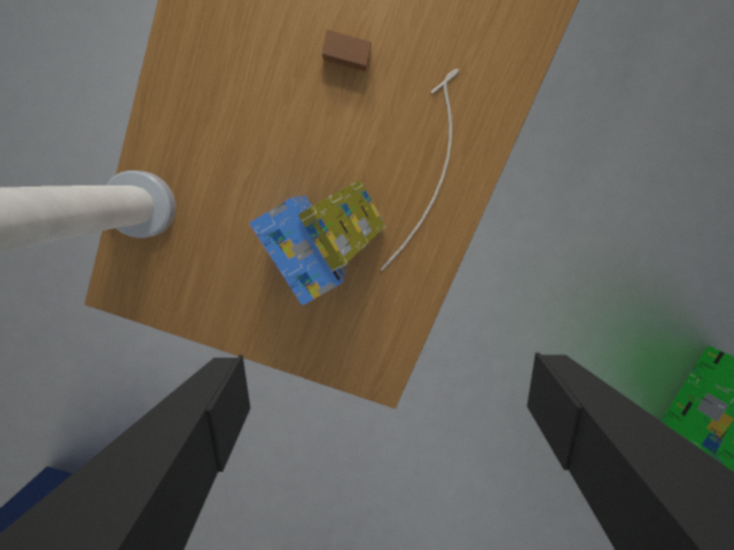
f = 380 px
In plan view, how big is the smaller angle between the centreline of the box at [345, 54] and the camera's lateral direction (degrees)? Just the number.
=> 14
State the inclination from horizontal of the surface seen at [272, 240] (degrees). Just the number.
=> 0
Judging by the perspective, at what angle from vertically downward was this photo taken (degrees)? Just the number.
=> 13
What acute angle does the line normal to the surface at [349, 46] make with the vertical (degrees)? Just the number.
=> 0
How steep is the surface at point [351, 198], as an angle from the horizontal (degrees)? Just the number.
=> 62
